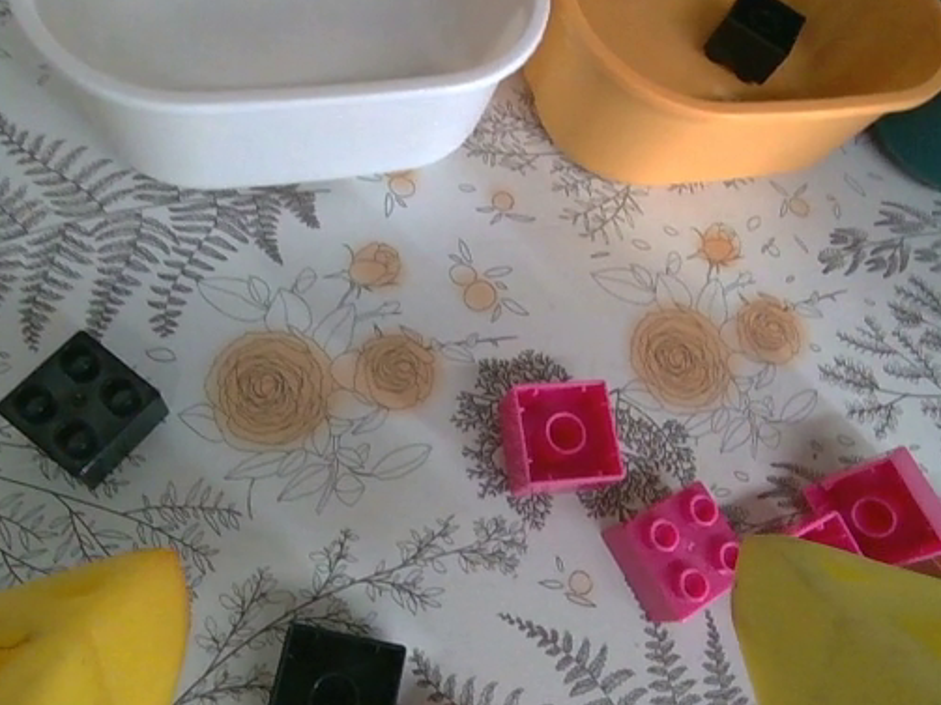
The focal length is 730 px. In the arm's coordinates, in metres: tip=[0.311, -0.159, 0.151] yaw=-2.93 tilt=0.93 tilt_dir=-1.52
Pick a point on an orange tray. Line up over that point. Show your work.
Orange tray: pixel (633, 101)
Going straight down, the gripper lands at: (369, 630)
Offset right in the picture ≈ 0.077 m
Offset up in the picture ≈ 0.158 m
Picture right, in the arm's axes = (cos(yaw), sin(yaw)) = (cos(-2.93), sin(-2.93)) = (-0.978, -0.210)
Picture up, in the arm's axes = (-sin(yaw), cos(yaw)) = (0.210, -0.978)
Move = offset right × picture right + offset up × picture up = 0.077 × (-0.978, -0.210) + 0.158 × (0.210, -0.978) = (-0.042, -0.171) m
Target = tip + move = (0.311, -0.159) + (-0.042, -0.171) = (0.269, -0.330) m
Distance to move = √((-0.042)² + (-0.171)²) = 0.176 m
Lined up before moving (within 0.02 m)? 0.176 ≥ 0.02, so no
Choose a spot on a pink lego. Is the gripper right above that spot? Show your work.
Pink lego: pixel (674, 550)
Going straight down, the gripper lands at: (369, 630)
Offset right in the picture ≈ 0.092 m
Offset up in the picture ≈ 0.023 m
Picture right, in the arm's axes = (cos(yaw), sin(yaw)) = (cos(-2.93), sin(-2.93)) = (-0.978, -0.210)
Picture up, in the arm's axes = (-sin(yaw), cos(yaw)) = (0.210, -0.978)
Move = offset right × picture right + offset up × picture up = 0.092 × (-0.978, -0.210) + 0.023 × (0.210, -0.978) = (-0.085, -0.042) m
Target = tip + move = (0.311, -0.159) + (-0.085, -0.042) = (0.226, -0.201) m
Distance to move = √((-0.085)² + (-0.042)²) = 0.095 m
Lined up (within 0.02 m)? 0.095 ≥ 0.02, so no
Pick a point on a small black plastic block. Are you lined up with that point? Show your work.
Small black plastic block: pixel (85, 406)
Going straight down, the gripper lands at: (369, 630)
Offset right in the picture ≈ -0.082 m
Offset up in the picture ≈ 0.057 m
Picture right, in the arm's axes = (cos(yaw), sin(yaw)) = (cos(-2.93), sin(-2.93)) = (-0.978, -0.210)
Picture up, in the arm's axes = (-sin(yaw), cos(yaw)) = (0.210, -0.978)
Move = offset right × picture right + offset up × picture up = -0.082 × (-0.978, -0.210) + 0.057 × (0.210, -0.978) = (0.092, -0.039) m
Target = tip + move = (0.311, -0.159) + (0.092, -0.039) = (0.403, -0.198) m
Distance to move = √(0.092² + (-0.039)²) = 0.100 m
Lined up (within 0.02 m)? 0.100 ≥ 0.02, so no
